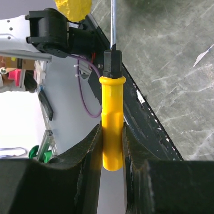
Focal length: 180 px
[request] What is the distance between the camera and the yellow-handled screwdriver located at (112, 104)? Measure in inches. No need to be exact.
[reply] 5
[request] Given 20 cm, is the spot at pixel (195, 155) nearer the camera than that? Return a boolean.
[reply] false
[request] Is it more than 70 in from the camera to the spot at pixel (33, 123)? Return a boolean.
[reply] true
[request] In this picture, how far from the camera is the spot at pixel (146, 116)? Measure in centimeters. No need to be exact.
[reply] 32
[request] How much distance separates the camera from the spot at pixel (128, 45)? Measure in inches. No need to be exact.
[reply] 14
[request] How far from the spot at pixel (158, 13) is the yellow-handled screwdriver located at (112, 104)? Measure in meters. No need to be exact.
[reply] 0.24
